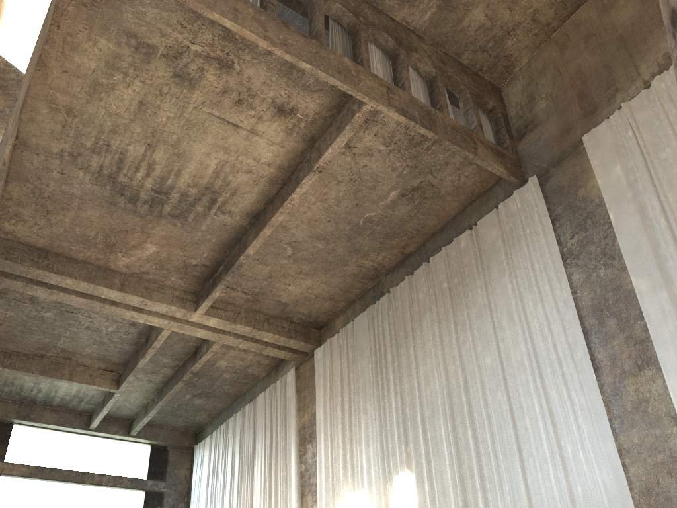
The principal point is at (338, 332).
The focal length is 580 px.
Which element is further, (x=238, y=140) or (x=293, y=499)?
(x=293, y=499)

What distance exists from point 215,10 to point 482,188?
6159mm

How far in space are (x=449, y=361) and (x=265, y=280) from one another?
5.22 m

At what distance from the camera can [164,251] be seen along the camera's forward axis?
13.0 metres

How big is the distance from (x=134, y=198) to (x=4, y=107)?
633 centimetres

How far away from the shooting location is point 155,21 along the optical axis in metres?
8.45

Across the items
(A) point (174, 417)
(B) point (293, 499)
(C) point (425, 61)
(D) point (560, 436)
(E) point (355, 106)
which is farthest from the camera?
(A) point (174, 417)

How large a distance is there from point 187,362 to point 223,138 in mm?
8634

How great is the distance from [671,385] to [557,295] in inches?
96.5

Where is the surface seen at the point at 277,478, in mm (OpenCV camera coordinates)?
(-1680, 4009, 15966)

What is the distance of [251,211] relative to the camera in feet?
39.4

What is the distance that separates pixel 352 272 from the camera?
1402cm

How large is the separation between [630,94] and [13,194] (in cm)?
1127

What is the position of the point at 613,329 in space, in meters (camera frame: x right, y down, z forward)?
(4.06, -0.04, 8.58)

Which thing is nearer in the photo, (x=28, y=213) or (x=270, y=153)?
(x=270, y=153)

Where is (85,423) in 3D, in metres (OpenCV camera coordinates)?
(-8.99, 3.21, 20.65)

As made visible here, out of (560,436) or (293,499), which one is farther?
(293,499)

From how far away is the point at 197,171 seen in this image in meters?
11.0

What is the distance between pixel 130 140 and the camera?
10.3 m

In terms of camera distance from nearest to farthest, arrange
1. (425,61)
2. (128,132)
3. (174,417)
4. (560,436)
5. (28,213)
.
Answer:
(560,436)
(128,132)
(425,61)
(28,213)
(174,417)

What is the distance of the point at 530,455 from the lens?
9.09 meters

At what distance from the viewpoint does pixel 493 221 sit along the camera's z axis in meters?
11.1

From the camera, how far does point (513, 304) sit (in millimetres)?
10126
